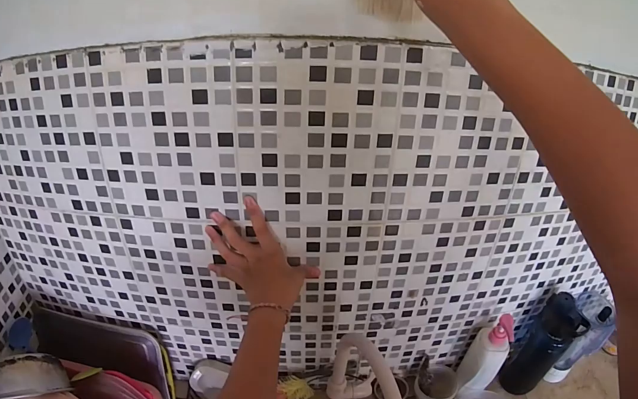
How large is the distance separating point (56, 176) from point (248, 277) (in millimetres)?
339

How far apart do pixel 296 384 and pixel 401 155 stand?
0.513 m

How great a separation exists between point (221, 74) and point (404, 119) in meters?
0.229

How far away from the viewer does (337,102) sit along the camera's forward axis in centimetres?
42.3

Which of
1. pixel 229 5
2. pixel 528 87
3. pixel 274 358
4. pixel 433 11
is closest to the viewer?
pixel 528 87

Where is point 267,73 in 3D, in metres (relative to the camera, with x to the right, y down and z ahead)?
(-0.060, -0.144, 0.401)

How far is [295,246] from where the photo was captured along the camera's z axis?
0.536 meters

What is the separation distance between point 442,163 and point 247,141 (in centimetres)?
25.7

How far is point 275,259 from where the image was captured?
50.8 centimetres

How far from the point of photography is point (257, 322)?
43.0cm

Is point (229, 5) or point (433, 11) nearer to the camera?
point (433, 11)

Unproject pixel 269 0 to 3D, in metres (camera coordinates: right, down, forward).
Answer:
(-0.059, -0.224, 0.370)

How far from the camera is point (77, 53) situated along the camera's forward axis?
37.0 centimetres

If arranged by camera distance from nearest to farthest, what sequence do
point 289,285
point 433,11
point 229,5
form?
point 433,11
point 229,5
point 289,285

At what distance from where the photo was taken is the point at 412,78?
1.350 ft

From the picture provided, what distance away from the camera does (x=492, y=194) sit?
0.505 metres

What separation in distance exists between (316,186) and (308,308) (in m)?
0.248

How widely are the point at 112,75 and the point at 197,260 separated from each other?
0.302 m

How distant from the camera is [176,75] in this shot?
395mm

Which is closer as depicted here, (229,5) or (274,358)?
(229,5)

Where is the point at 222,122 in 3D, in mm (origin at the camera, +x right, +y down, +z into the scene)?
(-118, -92, 430)

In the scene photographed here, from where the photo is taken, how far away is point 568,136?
182 mm
